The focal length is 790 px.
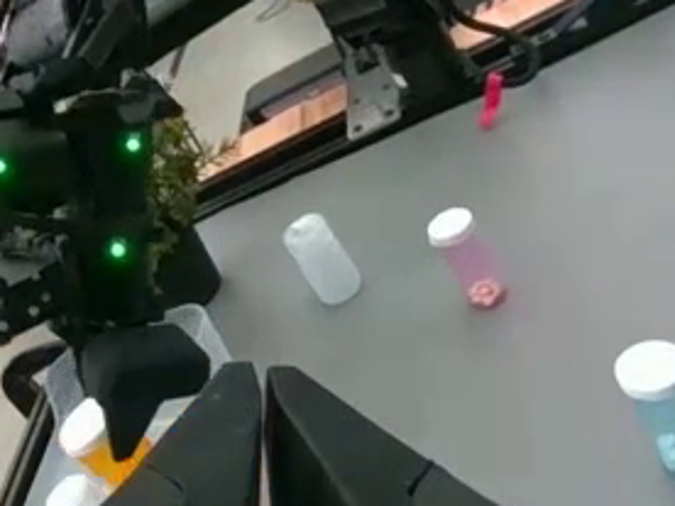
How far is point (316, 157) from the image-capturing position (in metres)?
0.733

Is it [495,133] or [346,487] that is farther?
[495,133]

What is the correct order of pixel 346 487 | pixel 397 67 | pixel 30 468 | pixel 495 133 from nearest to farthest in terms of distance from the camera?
pixel 346 487 < pixel 30 468 < pixel 495 133 < pixel 397 67

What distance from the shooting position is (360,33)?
656 millimetres

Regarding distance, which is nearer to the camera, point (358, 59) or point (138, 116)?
point (138, 116)

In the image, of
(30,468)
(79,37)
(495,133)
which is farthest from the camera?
(495,133)

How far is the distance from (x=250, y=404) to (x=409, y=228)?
1.677ft

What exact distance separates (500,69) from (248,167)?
0.249 m

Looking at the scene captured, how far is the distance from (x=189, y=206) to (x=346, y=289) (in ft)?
0.421

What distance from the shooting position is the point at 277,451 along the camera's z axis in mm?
90

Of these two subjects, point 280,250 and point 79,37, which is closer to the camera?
point 79,37

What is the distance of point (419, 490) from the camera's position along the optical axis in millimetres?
72

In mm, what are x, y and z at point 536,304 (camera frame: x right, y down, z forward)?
(110, 30, 481)

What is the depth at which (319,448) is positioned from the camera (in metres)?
0.080

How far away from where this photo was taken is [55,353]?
669 millimetres

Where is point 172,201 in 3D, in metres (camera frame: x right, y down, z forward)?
(-0.120, -0.037, 0.561)

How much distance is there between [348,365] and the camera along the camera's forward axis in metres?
0.517

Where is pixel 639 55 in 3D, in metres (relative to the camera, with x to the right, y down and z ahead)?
(0.213, -0.143, 0.620)

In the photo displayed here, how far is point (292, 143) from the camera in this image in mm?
773

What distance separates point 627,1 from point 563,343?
12.83 inches

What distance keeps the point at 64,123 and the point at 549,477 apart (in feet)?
0.950

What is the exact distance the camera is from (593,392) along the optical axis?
41.8 centimetres

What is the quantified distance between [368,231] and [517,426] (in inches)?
9.17
